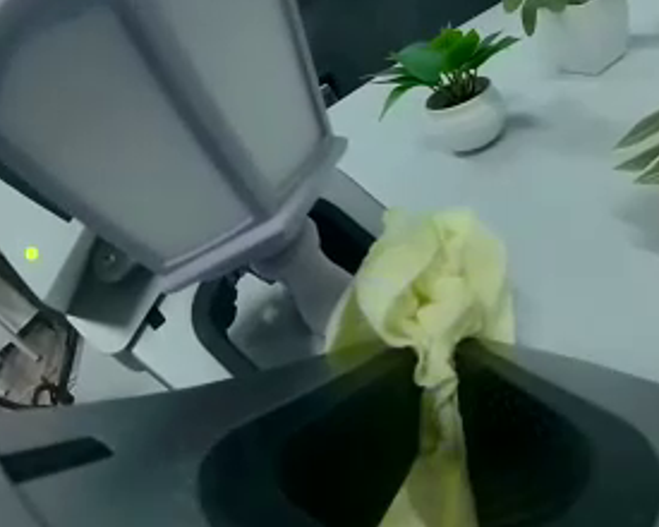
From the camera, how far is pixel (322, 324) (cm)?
It's roughly 12.9 centimeters from the lens.

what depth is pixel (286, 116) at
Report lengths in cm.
The depth is 7.0 centimeters.

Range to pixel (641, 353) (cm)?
I'd estimate 10.3 centimeters.

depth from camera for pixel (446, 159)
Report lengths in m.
Close to 0.262 meters.

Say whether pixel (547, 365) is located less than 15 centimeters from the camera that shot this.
yes

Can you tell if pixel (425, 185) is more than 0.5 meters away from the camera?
no

